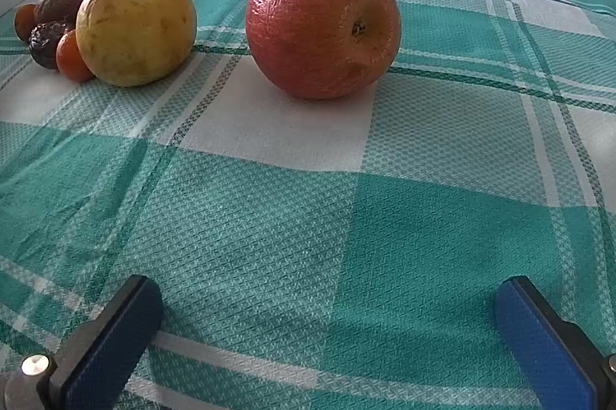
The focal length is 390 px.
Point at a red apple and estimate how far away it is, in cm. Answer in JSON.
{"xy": [322, 23], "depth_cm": 14.1}
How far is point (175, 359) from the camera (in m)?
0.095
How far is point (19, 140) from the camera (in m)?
0.160
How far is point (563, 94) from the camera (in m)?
0.188
